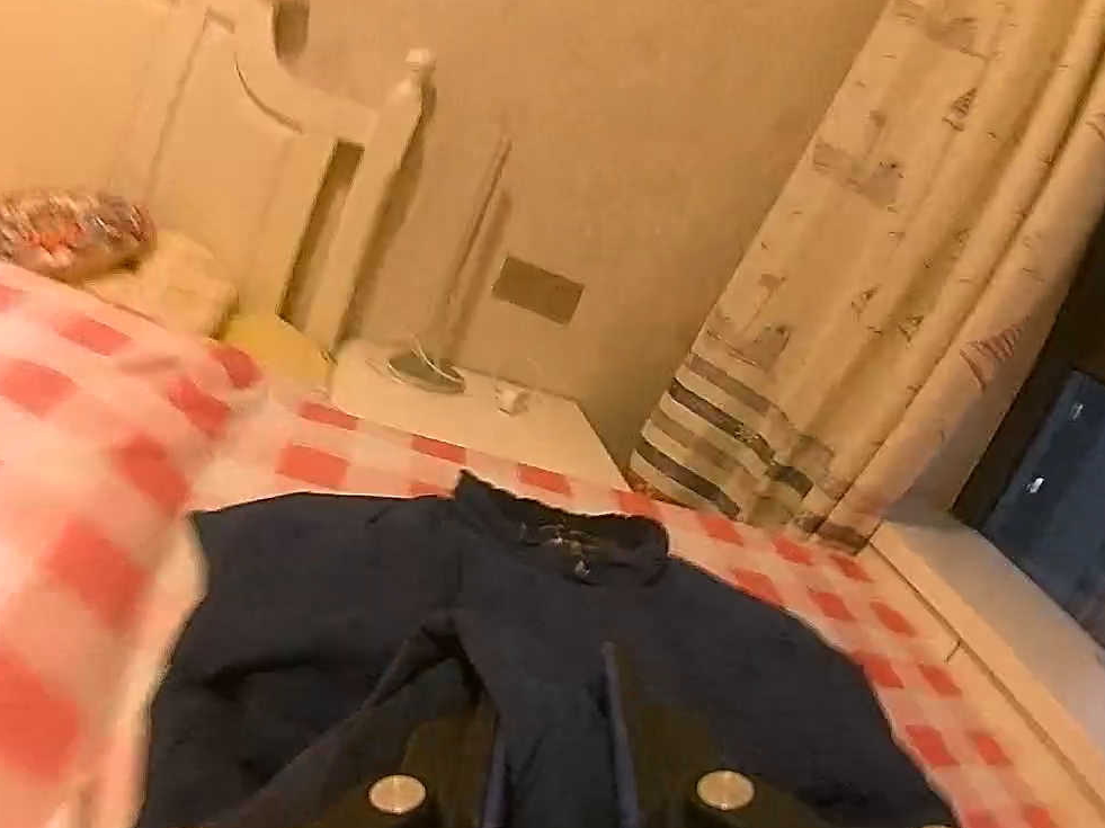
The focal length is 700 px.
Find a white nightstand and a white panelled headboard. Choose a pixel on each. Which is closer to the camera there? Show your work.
White nightstand: at (547, 434), depth ≈ 141.5 cm
White panelled headboard: at (122, 78), depth ≈ 92.3 cm
Comparison: 92.3 < 141.5
Closer: white panelled headboard
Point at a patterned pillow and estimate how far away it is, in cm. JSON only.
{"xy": [65, 236], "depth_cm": 83.1}
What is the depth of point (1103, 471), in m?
1.213
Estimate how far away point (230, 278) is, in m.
1.186
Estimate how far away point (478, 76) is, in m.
1.145
